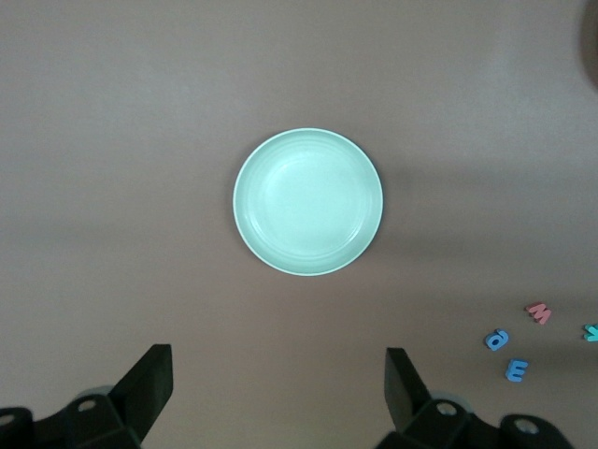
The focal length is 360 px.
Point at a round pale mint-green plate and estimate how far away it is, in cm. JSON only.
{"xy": [308, 196], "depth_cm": 50.2}
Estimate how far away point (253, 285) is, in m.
0.539
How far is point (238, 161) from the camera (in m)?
0.495
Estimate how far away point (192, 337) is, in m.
0.560
